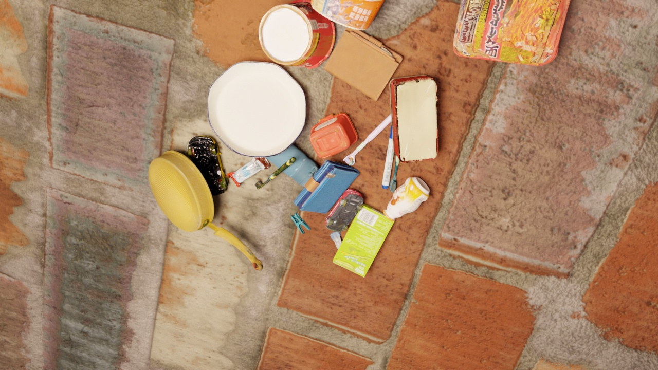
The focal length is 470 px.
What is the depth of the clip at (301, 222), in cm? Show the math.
Edge pixels: (292, 214), (304, 233)
Real size ≈ 5.4 cm
Apparent size = √((304 − 292)² + (233 − 214)²) = 22 px
Depth = focal length × real size / apparent size = 470 × 5.4 / 22 = 115.4 cm
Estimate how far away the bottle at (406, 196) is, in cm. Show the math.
Edge pixels: (388, 217), (424, 181)
Real size ≈ 11.2 cm
Apparent size = √((424 − 388)² + (217 − 181)²) = 51 px
Depth = focal length × real size / apparent size = 470 × 11.2 / 51 = 103.2 cm
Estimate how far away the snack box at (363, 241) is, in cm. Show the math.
Edge pixels: (379, 211), (347, 269)
Real size ≈ 15.4 cm
Apparent size = √((379 − 347)² + (269 − 211)²) = 66 px
Depth = focal length × real size / apparent size = 470 × 15.4 / 66 = 109.7 cm
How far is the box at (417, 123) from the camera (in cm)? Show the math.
Edge pixels: (412, 76), (416, 161)
Real size ≈ 17.2 cm
Apparent size = √((416 − 412)² + (161 − 76)²) = 85 px
Depth = focal length × real size / apparent size = 470 × 17.2 / 85 = 95.1 cm
